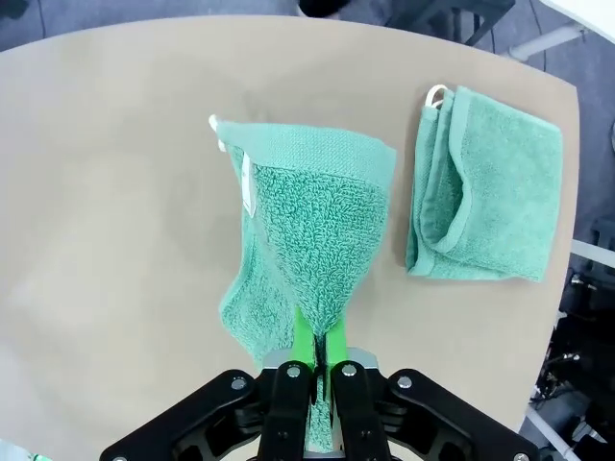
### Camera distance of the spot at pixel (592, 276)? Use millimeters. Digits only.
1266

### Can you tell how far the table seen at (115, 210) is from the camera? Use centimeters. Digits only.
31.1

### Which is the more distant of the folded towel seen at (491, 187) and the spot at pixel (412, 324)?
spot at pixel (412, 324)

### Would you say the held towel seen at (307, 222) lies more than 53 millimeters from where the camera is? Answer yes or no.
Yes.

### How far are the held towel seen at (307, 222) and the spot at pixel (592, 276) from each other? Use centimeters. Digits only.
178.3

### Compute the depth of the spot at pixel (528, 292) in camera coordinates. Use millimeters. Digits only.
363

